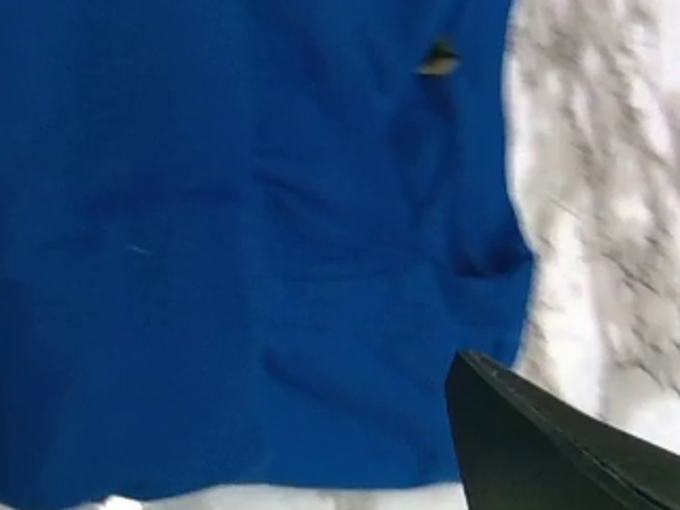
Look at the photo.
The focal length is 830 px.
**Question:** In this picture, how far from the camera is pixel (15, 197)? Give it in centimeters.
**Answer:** Maybe 21.6 centimeters.

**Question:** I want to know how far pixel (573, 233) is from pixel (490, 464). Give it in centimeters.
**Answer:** Somewhere around 19.6 centimeters.

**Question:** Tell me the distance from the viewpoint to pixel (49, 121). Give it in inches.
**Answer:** Its depth is about 8.7 inches.

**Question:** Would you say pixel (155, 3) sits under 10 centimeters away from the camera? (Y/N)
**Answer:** N

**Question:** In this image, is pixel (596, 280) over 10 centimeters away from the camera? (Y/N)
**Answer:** Y

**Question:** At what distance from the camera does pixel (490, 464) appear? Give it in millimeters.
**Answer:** 130 millimeters or so.

